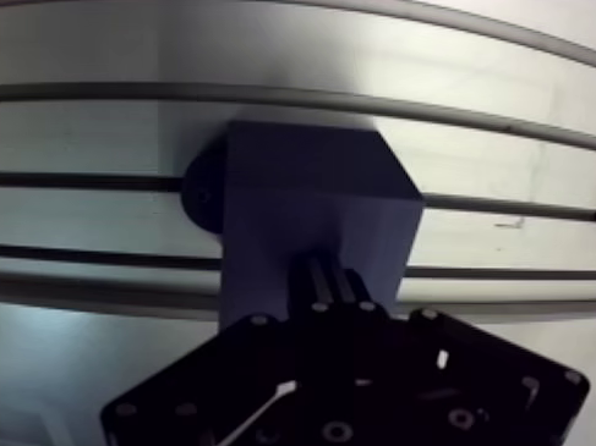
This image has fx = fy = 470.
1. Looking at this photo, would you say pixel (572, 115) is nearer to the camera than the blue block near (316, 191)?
No.
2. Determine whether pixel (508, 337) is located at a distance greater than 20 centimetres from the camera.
Yes.
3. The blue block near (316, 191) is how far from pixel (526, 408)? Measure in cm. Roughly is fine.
Around 10 centimetres.
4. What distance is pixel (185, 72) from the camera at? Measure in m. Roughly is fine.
Around 0.20 metres.
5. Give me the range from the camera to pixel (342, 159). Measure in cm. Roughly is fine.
Around 19 centimetres.
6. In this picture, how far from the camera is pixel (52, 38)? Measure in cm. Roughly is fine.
Around 18 centimetres.
